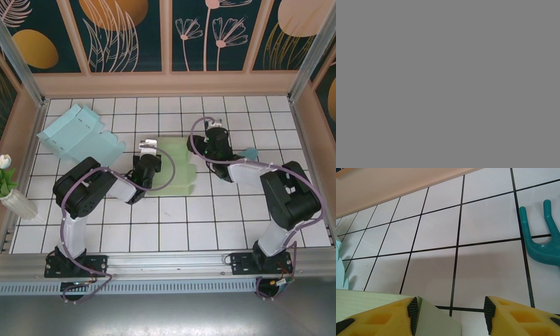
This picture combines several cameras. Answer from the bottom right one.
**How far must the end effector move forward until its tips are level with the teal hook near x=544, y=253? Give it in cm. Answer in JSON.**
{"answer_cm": 8.4}

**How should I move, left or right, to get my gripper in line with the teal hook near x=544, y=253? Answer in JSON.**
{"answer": "right"}

